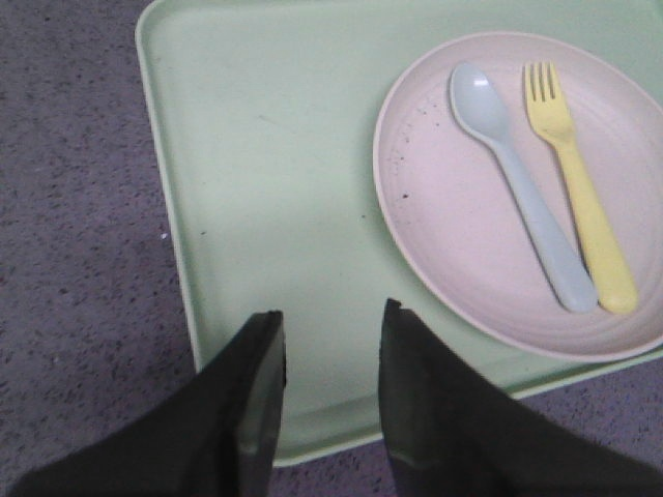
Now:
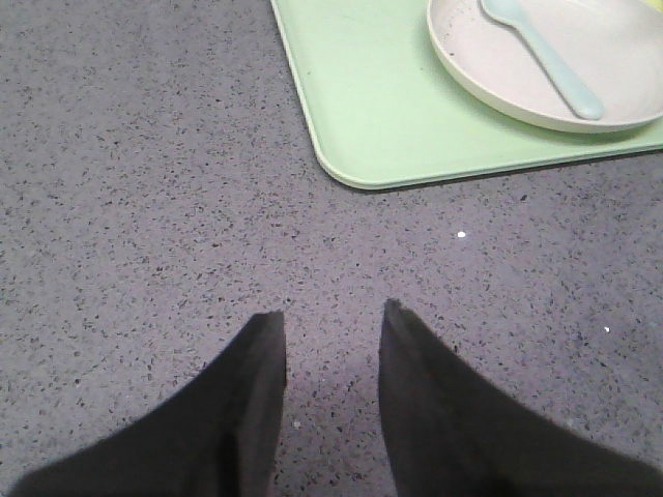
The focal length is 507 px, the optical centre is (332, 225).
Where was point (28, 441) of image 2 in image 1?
out of view
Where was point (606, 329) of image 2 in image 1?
out of view
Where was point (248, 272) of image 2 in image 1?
out of view
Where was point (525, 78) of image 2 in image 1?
[501, 240]
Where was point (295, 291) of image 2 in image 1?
out of view
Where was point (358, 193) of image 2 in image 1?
hidden
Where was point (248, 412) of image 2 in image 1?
on the gripper
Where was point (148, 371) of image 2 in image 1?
out of view
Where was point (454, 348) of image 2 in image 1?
out of view
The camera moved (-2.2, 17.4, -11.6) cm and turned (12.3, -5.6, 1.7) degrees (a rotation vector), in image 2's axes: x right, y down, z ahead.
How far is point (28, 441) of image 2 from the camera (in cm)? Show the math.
In image 1: out of view, so can't triangulate
Depth ≈ 22.3 cm
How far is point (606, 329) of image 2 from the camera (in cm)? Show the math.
In image 1: out of view, so can't triangulate
Depth ≈ 27.4 cm
